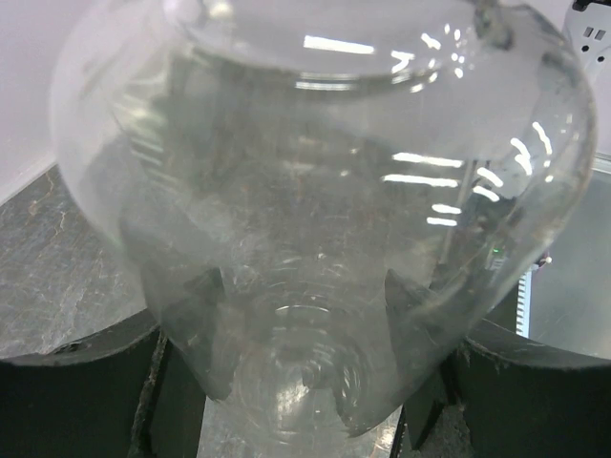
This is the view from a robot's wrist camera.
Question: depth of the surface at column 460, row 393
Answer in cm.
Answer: 7.7 cm

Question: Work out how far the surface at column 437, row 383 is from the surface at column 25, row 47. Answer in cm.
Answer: 80.1 cm

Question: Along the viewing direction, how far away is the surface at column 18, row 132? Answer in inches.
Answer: 25.3 in

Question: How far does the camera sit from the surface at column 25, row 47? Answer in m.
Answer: 0.613 m

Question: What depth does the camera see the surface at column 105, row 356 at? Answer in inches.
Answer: 2.7 in

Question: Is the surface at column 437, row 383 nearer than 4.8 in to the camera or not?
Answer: yes

